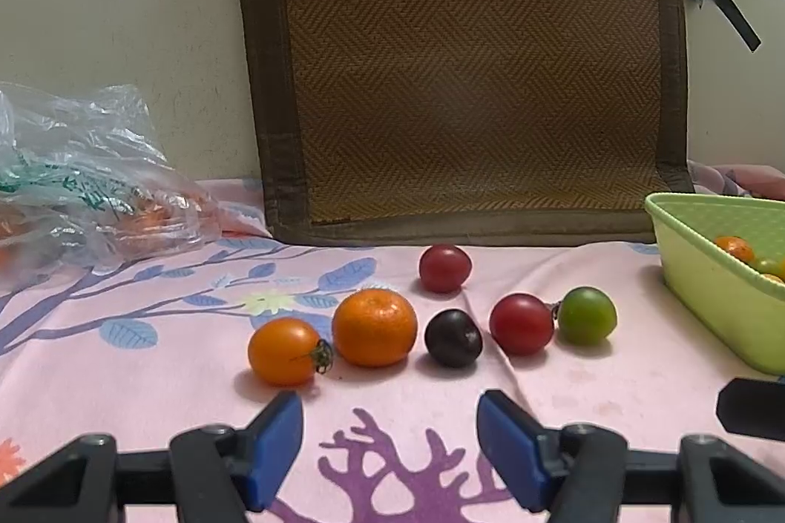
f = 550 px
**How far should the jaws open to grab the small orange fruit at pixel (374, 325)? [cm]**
about 3.8 centimeters

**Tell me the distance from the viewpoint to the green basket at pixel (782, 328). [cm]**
about 21.9 centimeters

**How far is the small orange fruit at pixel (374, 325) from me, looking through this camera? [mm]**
about 242 millimeters

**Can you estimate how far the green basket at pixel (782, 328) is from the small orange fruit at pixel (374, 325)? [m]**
about 0.197 meters

